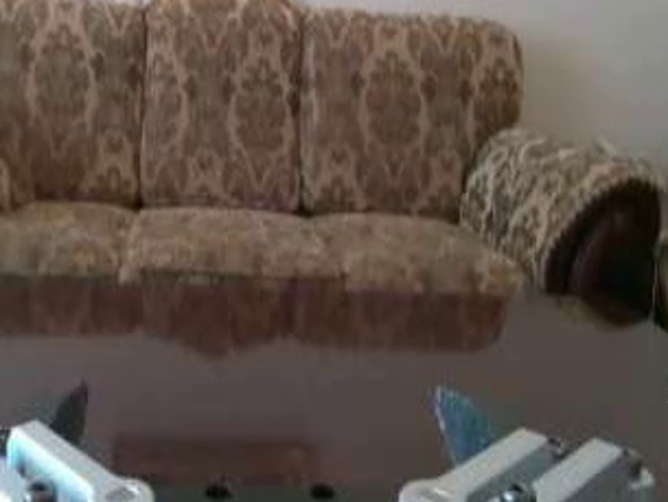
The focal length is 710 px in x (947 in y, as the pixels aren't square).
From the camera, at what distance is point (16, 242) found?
171.7 cm

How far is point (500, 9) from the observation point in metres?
2.791

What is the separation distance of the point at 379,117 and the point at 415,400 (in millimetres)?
1414

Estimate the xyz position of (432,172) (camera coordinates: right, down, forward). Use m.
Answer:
(0.316, -0.202, 2.444)

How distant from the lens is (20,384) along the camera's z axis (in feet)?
3.188

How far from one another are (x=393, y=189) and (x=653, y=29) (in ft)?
4.099

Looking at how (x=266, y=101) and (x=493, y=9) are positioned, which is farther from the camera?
(x=493, y=9)

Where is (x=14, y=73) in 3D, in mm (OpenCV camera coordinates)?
(-1036, -430, 2157)

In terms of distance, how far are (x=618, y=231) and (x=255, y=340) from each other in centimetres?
115.8

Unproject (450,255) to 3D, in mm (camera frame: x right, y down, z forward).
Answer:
(298, 3, 1980)

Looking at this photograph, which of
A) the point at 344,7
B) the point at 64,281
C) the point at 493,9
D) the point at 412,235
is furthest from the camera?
the point at 493,9

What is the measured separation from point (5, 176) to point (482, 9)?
1.799 m

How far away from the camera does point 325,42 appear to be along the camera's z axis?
7.844ft

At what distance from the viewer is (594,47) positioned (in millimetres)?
2890

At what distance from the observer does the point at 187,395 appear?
1010mm

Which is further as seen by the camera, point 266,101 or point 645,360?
point 266,101

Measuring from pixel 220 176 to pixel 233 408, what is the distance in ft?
4.564

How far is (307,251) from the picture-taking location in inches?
75.82

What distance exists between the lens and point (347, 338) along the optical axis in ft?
4.170

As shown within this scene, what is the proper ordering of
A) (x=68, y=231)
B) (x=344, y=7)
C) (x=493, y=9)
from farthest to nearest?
(x=493, y=9) → (x=344, y=7) → (x=68, y=231)

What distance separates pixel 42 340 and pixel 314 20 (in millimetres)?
1523

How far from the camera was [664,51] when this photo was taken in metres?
2.948

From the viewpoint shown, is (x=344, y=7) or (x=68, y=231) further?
(x=344, y=7)
